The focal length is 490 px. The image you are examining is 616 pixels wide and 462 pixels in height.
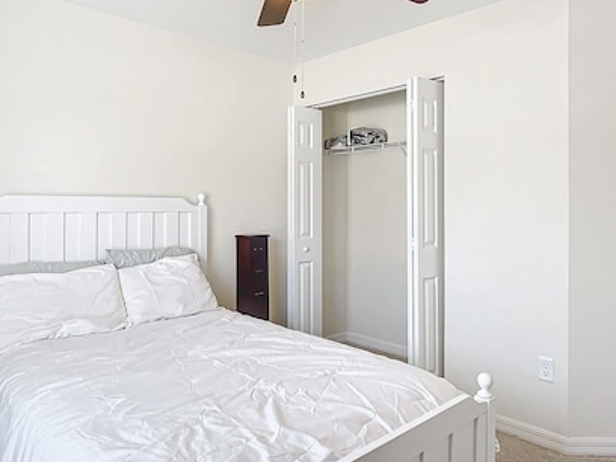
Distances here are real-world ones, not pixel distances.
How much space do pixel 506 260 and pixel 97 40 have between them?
2.95 m

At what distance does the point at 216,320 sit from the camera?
2.88m

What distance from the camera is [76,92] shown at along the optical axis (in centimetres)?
296

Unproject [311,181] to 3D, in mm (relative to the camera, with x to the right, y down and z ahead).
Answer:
(24, -421, 4096)

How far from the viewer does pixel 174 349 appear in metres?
2.32

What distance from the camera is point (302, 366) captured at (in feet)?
7.07

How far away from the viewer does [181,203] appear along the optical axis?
3508mm

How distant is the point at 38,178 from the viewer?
2836 mm

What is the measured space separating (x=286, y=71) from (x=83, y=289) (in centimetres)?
261

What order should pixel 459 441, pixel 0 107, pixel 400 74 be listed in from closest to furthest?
pixel 459 441 → pixel 0 107 → pixel 400 74

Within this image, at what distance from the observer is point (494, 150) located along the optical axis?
310 cm

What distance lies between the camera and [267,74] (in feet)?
13.5

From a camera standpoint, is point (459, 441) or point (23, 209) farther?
point (23, 209)

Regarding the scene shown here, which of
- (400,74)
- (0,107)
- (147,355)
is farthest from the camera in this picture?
(400,74)

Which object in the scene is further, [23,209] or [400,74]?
[400,74]

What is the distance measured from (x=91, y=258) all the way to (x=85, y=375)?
1263 millimetres

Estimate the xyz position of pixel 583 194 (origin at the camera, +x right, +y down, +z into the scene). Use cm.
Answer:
(152, -21, 279)

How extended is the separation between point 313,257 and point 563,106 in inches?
85.1

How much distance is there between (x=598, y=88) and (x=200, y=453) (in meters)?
2.75

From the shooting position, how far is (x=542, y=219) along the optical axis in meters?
2.91

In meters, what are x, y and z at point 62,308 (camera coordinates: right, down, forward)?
(-1.27, 0.40, 2.47)

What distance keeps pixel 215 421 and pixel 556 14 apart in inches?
110

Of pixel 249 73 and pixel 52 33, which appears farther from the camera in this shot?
pixel 249 73
